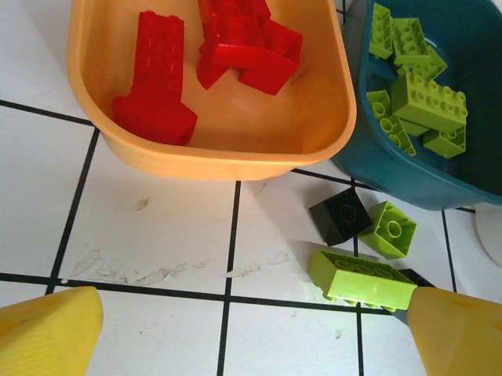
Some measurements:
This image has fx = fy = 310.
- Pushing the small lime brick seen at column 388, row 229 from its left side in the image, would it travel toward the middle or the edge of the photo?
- The edge.
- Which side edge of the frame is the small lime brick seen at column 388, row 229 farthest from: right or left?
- Left.
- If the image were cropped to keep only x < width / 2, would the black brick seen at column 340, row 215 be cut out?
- Yes.
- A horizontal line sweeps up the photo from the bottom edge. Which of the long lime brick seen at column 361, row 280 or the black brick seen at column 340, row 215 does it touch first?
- The long lime brick.
